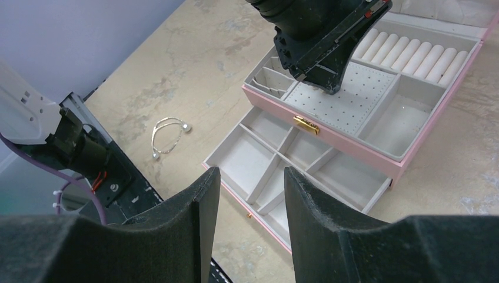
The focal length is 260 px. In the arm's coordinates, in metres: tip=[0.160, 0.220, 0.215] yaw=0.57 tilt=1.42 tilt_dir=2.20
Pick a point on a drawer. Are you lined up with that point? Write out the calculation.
Drawer: pixel (265, 145)
Spot straight below the gripper: (309, 234)
Gap right in the picture ≈ -0.046 m
Gap up in the picture ≈ 0.122 m
Picture right, in the arm's axes = (cos(yaw), sin(yaw)) = (cos(0.57), sin(0.57)) = (0.842, 0.540)
Picture up, in the arm's axes = (-sin(yaw), cos(yaw)) = (-0.540, 0.842)
Move = gap right × picture right + gap up × picture up = -0.046 × (0.842, 0.540) + 0.122 × (-0.540, 0.842) = (-0.105, 0.078) m
New position = tip + move = (0.160, 0.220) + (-0.105, 0.078) = (0.055, 0.298) m
Length of the move = √((-0.105)² + 0.078²) = 0.131 m
Lined up (within 0.02 m)? 0.131 ≥ 0.02, so no
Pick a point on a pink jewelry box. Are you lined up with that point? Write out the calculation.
Pink jewelry box: pixel (349, 135)
Spot straight below the gripper: (309, 234)
Gap right in the picture ≈ 0.064 m
Gap up in the picture ≈ 0.084 m
Picture right, in the arm's axes = (cos(yaw), sin(yaw)) = (cos(0.57), sin(0.57)) = (0.842, 0.540)
Picture up, in the arm's axes = (-sin(yaw), cos(yaw)) = (-0.540, 0.842)
Move = gap right × picture right + gap up × picture up = 0.064 × (0.842, 0.540) + 0.084 × (-0.540, 0.842) = (0.009, 0.105) m
New position = tip + move = (0.160, 0.220) + (0.009, 0.105) = (0.169, 0.325) m
Length of the move = √(0.009² + 0.105²) = 0.105 m
Lined up (within 0.02 m)? 0.105 ≥ 0.02, so no
